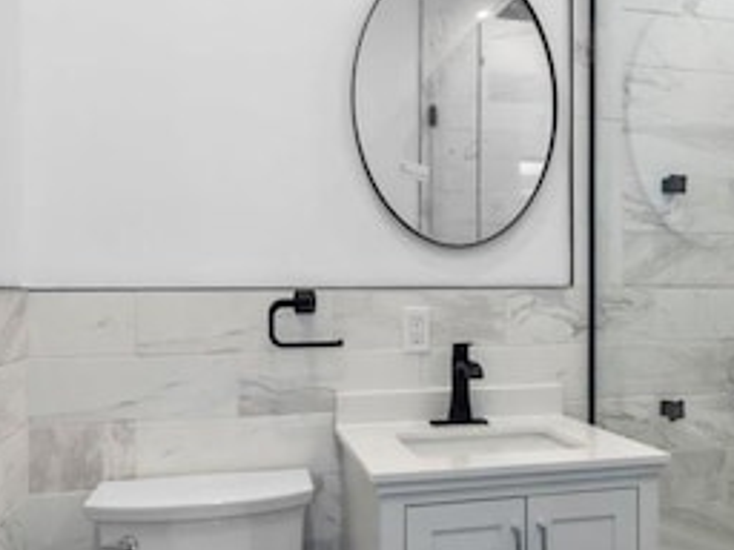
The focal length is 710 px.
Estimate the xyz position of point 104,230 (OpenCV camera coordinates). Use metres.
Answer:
(-0.59, -0.09, 1.67)

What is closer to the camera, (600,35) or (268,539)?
(268,539)

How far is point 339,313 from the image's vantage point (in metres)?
1.74

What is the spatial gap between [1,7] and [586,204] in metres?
1.44

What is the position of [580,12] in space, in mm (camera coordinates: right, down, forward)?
(580, -697, 1933)

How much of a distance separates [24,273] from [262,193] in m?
0.56

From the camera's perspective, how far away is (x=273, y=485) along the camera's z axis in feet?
5.07

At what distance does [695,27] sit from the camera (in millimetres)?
1808

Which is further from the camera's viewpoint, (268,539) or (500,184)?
(500,184)

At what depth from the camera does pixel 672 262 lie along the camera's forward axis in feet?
5.83

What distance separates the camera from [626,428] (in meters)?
1.75

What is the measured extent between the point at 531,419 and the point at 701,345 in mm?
461

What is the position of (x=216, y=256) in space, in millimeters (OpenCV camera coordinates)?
(-349, -37, 1704)

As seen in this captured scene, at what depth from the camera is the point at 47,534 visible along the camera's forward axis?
160 cm

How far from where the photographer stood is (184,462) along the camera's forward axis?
64.9 inches

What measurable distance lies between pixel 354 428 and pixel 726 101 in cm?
123

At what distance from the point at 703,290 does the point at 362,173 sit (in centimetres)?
90

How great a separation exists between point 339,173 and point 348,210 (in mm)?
93

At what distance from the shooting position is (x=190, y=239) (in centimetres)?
170

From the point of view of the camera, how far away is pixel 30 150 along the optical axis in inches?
64.8
